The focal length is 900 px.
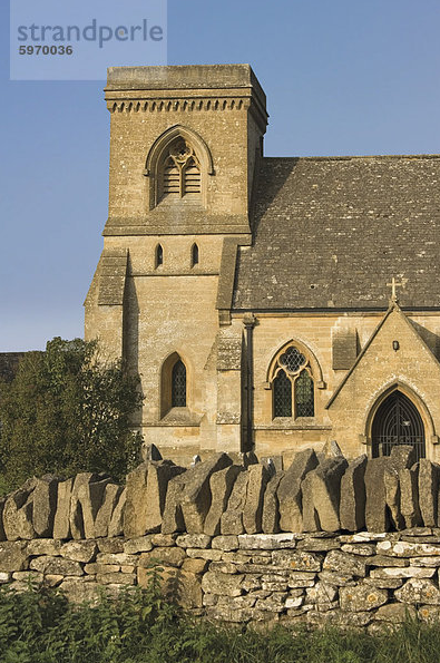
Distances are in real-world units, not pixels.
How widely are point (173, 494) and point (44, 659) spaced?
2174 millimetres

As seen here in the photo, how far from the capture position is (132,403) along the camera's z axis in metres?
24.6

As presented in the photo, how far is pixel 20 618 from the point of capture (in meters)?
8.91

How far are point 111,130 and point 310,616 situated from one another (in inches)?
1042

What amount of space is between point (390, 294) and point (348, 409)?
5.14 metres

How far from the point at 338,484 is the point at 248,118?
2530cm

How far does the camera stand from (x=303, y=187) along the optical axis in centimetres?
3356

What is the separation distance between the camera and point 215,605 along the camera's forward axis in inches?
363

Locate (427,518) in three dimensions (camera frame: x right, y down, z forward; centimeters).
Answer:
(207, 187, 894)

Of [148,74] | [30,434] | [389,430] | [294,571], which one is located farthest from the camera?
[148,74]

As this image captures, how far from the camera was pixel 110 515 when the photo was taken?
9.88m

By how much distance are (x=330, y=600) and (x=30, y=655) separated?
2942mm

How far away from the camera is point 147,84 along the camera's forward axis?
3260 cm

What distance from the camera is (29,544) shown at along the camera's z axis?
392 inches

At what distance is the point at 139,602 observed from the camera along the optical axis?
9132 millimetres

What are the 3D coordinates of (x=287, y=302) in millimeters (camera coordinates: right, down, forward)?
(2259, -963, 29827)

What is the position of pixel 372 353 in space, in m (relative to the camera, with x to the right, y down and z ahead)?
(4.53, 0.66, 26.64)

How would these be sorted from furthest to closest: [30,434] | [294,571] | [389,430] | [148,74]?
[148,74]
[389,430]
[30,434]
[294,571]

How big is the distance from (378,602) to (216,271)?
23.2m

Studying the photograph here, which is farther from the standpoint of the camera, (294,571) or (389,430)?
(389,430)

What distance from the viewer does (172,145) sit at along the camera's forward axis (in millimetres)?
33099

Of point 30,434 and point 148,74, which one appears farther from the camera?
point 148,74

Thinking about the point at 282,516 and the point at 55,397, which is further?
the point at 55,397
